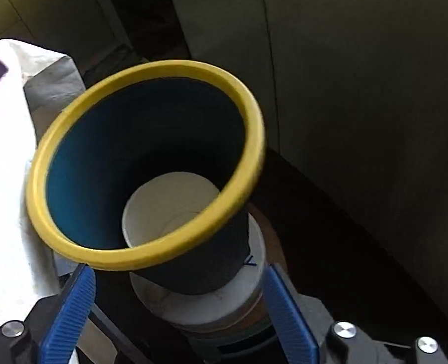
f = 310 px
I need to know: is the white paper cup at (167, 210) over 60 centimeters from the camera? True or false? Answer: False
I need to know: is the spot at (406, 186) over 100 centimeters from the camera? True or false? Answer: False
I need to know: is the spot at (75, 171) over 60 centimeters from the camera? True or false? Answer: False
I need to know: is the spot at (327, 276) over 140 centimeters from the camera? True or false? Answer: False
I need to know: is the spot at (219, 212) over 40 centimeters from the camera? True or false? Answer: False
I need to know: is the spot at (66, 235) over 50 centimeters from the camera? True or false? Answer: False
